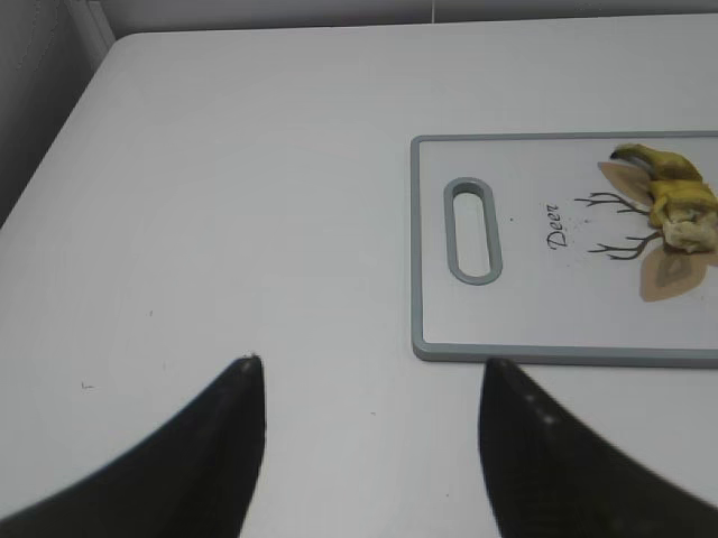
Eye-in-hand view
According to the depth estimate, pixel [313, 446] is 0.34 m from the camera.
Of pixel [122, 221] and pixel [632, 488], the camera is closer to pixel [632, 488].
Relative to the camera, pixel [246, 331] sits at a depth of 0.40 m.
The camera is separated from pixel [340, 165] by 0.51 m.
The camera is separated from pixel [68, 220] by 0.49 m.
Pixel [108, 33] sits 0.68 m from the camera.
